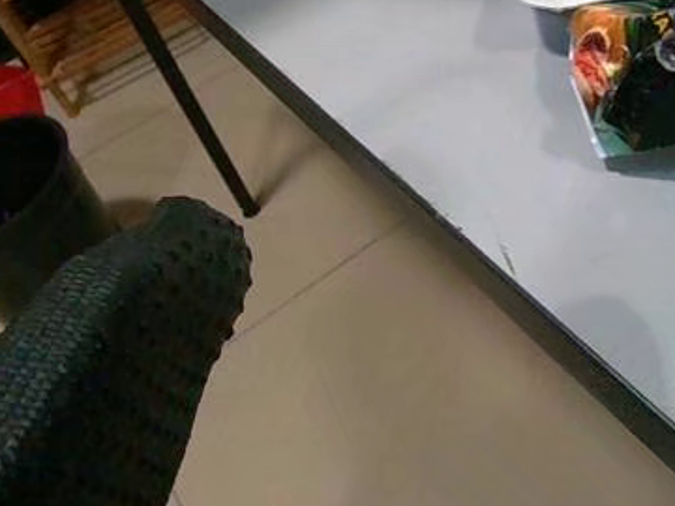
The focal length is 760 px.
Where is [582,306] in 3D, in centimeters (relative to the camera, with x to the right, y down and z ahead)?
(4.6, 1.0, 14.2)

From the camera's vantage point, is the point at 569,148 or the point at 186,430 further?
the point at 569,148

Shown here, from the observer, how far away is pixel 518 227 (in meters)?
0.157

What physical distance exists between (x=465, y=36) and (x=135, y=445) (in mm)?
153

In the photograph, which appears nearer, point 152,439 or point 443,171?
point 152,439

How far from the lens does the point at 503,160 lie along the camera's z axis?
0.169m

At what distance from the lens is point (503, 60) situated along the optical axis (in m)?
0.189

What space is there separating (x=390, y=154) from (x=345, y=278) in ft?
2.957

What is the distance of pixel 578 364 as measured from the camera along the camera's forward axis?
14.6cm

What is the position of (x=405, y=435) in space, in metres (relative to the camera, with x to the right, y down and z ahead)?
(0.081, 0.212, 0.913)

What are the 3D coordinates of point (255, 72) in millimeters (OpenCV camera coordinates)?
(-26, -57, 241)

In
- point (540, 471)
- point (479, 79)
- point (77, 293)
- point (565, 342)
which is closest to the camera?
point (77, 293)

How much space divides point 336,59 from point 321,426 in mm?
787

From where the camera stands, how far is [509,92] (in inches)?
7.13

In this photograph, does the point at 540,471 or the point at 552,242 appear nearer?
the point at 552,242

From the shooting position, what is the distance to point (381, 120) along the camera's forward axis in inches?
7.52

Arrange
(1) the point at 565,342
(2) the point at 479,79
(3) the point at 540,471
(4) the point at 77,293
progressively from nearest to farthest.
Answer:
(4) the point at 77,293 → (1) the point at 565,342 → (2) the point at 479,79 → (3) the point at 540,471

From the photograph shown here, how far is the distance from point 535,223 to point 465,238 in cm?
1.5

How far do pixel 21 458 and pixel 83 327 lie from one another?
13mm

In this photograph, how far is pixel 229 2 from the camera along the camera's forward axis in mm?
242

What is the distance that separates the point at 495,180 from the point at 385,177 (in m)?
0.030

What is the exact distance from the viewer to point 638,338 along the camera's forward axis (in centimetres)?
13.4

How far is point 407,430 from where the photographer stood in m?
0.917
